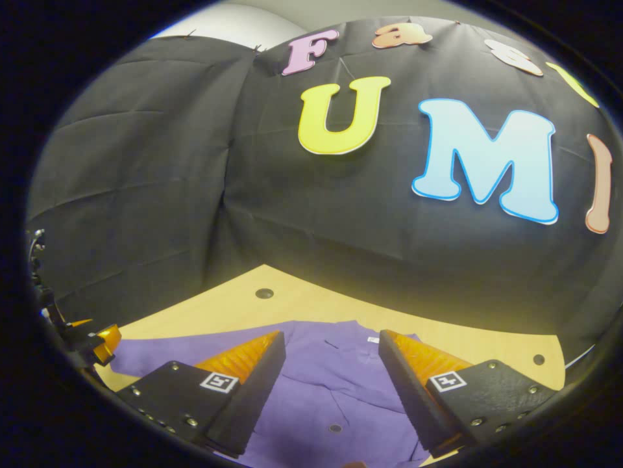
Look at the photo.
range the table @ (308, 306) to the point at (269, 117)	73.2 cm.
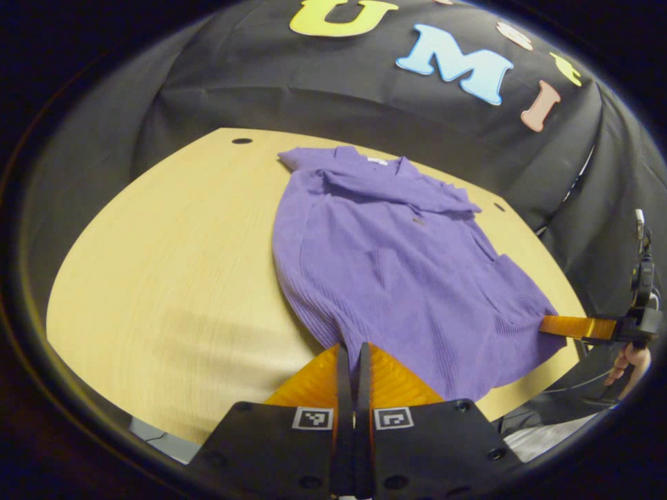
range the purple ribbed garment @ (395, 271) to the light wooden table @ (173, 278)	24.9 cm.
